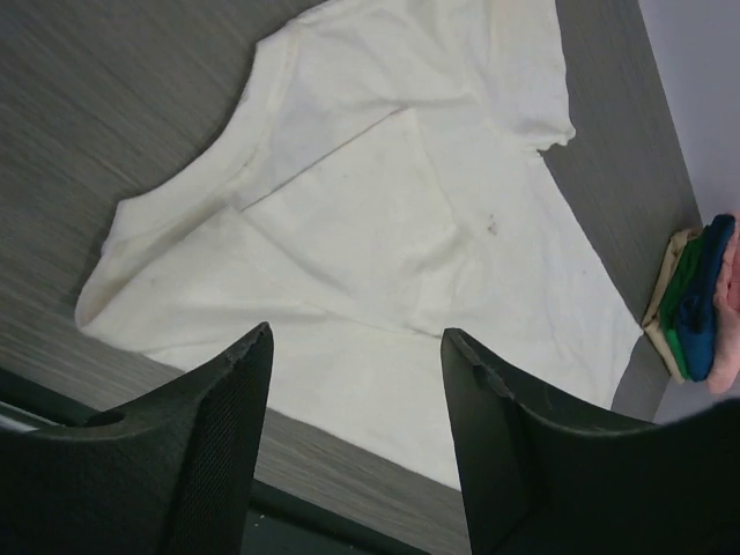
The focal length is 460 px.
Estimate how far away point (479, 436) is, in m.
0.103
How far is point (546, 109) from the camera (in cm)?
47.7
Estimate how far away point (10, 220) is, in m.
0.228
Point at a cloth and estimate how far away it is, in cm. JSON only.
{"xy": [695, 320], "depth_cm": 67.8}
